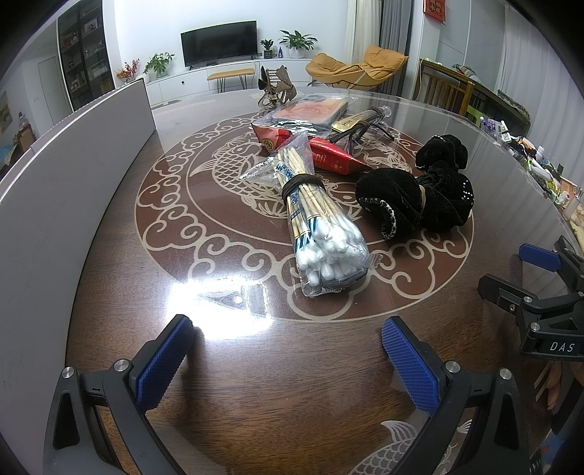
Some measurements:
Operator: Which is nearest the camera out of the spot at (400, 300) and the spot at (213, 392)?
Robot: spot at (213, 392)
Operator: Which is nearest the camera out of the spot at (311, 270) and the spot at (435, 186)?
Robot: spot at (311, 270)
Operator: Which is nearest the camera out of the spot at (392, 128) and the spot at (213, 349)?
Robot: spot at (213, 349)
Operator: 10 inches — is the spot at (283, 315) closer than that to the camera?
Robot: yep
